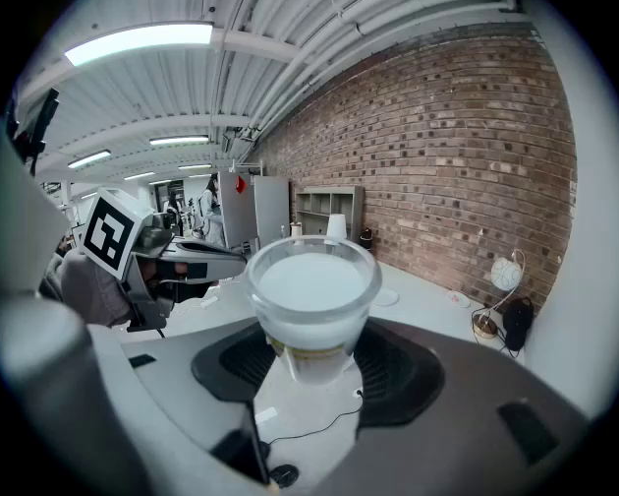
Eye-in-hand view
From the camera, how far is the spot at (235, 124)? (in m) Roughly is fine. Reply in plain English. Maybe 2.2 m.
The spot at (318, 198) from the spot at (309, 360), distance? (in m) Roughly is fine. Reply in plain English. They're about 1.6 m apart.
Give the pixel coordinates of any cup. (312, 285)
